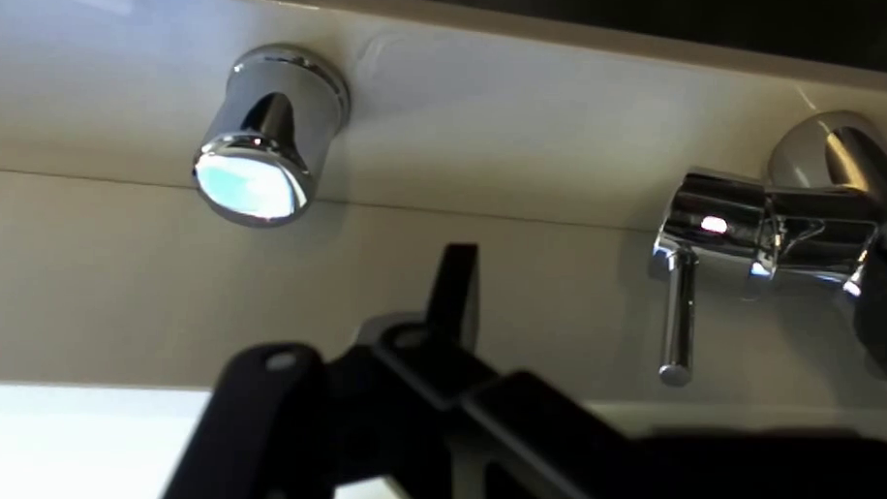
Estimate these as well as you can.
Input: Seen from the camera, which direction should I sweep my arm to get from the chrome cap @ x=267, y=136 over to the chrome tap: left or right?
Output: Right
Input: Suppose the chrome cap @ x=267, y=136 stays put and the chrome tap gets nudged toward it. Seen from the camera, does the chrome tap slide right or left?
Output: Left
